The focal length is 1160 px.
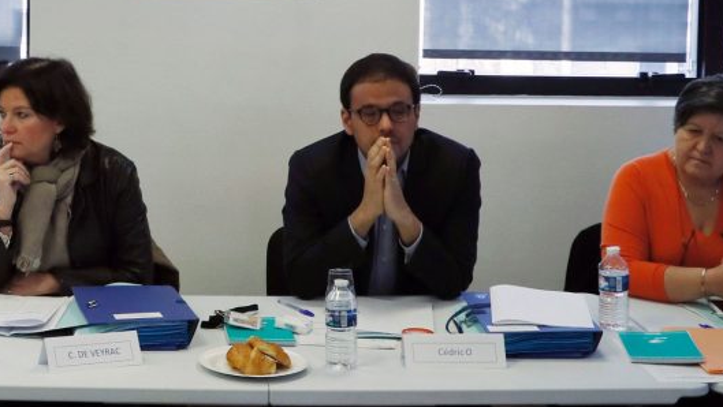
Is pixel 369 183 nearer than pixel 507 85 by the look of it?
Yes

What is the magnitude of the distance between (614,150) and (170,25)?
1.57 m

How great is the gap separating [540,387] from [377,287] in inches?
33.9

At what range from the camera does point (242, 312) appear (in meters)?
2.75

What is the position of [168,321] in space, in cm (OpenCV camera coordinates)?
(-41, 25, 250)

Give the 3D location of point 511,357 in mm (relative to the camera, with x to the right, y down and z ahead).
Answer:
(322, 329, 2491)

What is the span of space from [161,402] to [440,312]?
2.71 feet

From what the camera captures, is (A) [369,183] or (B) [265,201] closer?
(A) [369,183]

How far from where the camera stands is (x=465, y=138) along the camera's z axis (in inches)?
155

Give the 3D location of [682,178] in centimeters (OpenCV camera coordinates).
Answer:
(90, -7, 322)

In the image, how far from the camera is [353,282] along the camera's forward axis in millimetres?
2825

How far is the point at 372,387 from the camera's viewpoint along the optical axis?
2.27 metres

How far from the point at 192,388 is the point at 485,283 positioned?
6.32ft

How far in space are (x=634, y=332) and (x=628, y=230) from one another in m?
0.56

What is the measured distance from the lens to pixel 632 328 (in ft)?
9.00

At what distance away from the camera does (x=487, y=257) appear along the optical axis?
4.02 m

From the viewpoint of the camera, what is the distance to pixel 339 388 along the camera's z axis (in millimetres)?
2271

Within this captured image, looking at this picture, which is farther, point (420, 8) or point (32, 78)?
point (420, 8)

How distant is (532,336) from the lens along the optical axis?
2.48 m

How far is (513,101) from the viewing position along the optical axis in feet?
13.1

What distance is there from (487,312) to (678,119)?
35.7 inches
